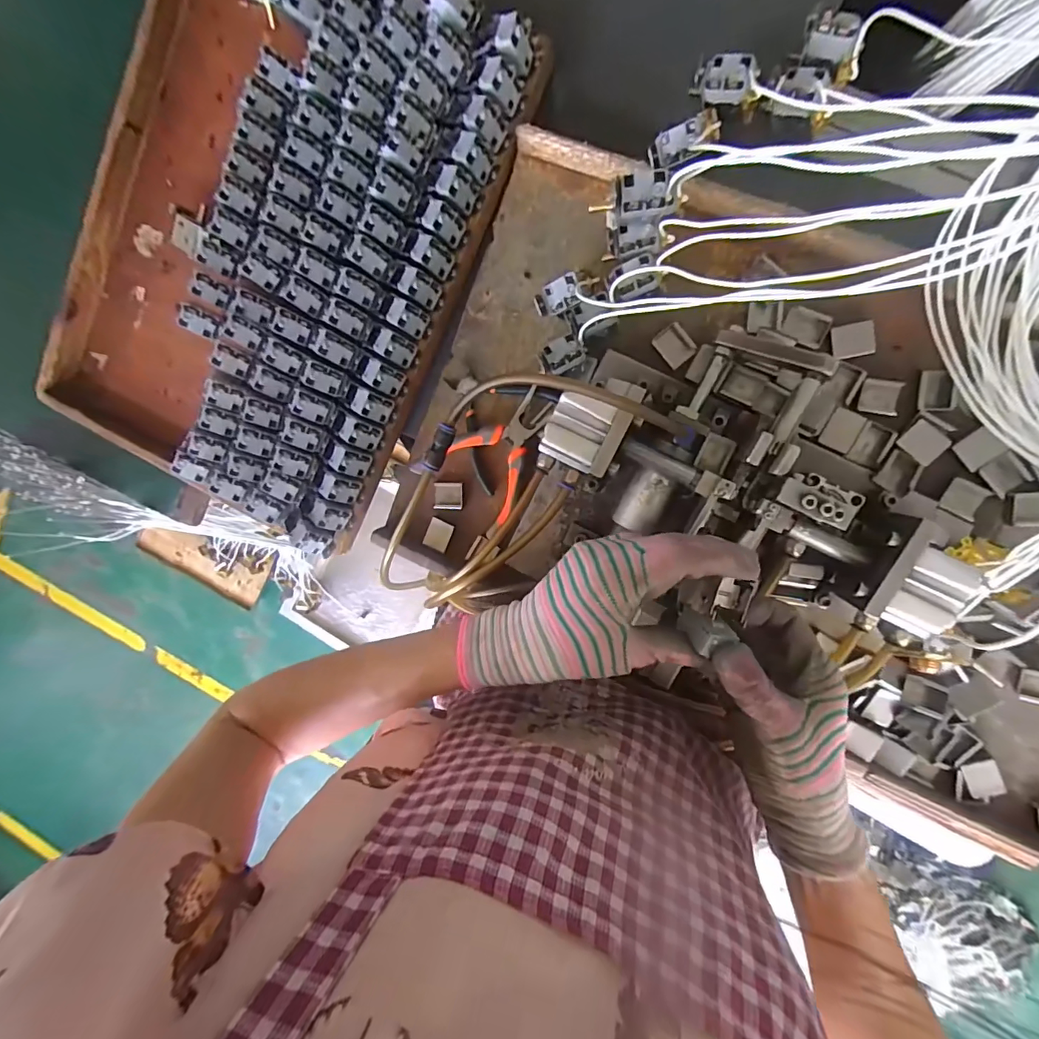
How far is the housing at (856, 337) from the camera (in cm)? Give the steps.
Endpoints: (830, 340), (876, 340)
Physical size ≈ 3.7 cm
Apparent size = 876 − 830 = 46 px
Focal length ≈ 470 px
Depth = focal length × physical size ÷ apparent size = 470 × 3.7 ÷ 46 = 37.8 cm
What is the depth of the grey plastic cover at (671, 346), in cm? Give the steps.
Endpoints: (662, 329), (688, 361)
Physical size ≈ 3.6 cm
Apparent size = √((688 − 662)² + (361 − 329)²) = 41 px
Depth = focal length × physical size ÷ apparent size = 470 × 3.6 ÷ 41 = 41.3 cm
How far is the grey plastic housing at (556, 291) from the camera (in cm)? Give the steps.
Endpoints: (536, 308), (579, 283)
Physical size ≈ 4.0 cm
Apparent size = √((579 − 536)² + (308 − 283)²) = 50 px
Depth = focal length × physical size ÷ apparent size = 470 × 4.0 ÷ 50 = 37.6 cm
